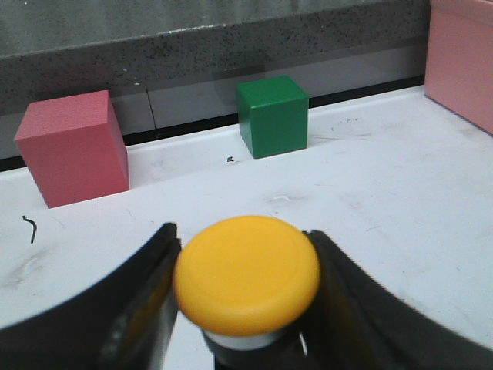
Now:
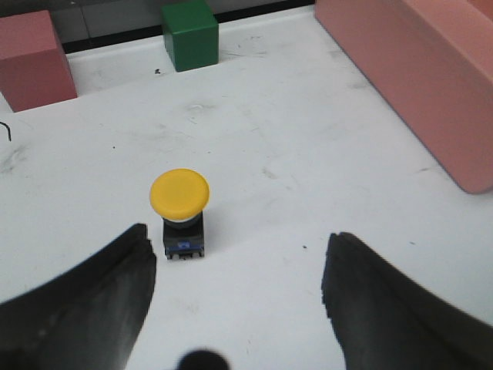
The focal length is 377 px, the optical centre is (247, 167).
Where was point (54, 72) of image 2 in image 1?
[101, 155]
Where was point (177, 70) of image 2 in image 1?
[255, 157]
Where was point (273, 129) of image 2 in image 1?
[400, 228]
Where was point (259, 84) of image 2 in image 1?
[367, 169]
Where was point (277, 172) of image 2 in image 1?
[425, 296]
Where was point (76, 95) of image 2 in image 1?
[128, 188]
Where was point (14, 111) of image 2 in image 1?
[48, 207]
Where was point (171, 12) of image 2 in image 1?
[249, 88]
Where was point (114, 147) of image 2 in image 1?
hidden
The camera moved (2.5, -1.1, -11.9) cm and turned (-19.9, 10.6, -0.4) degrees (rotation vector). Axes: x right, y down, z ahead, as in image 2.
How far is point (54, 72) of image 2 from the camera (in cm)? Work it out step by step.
Match in image 1: (101, 155)
Lens distortion: small
Corrected for the turn = (101, 155) rotated by (19.9, -10.6, 0.4) degrees = (-3, 6)
Parallax in y = 6 - 72 = -66 px
Pixels from centre = 6 - 167 = -161 px
Depth = (focal length * move down - pixels from centre * move ahead) / parallax = (377 * (-1.1) - (-161) * (-11.9)) / (-66) = (-414.7 - 1915.9) / (-66) = -2330.6 / (-66) = 35.3 cm
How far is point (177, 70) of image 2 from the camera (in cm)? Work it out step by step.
Match in image 1: (255, 157)
Lens distortion: small
Corrected for the turn = (255, 157) rotated by (19.9, -10.6, 0.4) degrees = (182, 17)
Parallax in y = 17 - 70 = -53 px
Pixels from centre = 17 - 167 = -150 px
Depth = (focal length * move down - pixels from centre * move ahead) / parallax = (377 * (-1.1) - (-150) * (-11.9)) / (-53) = (-414.7 - 1785) / (-53) = -2199.7 / (-53) = 41.5 cm
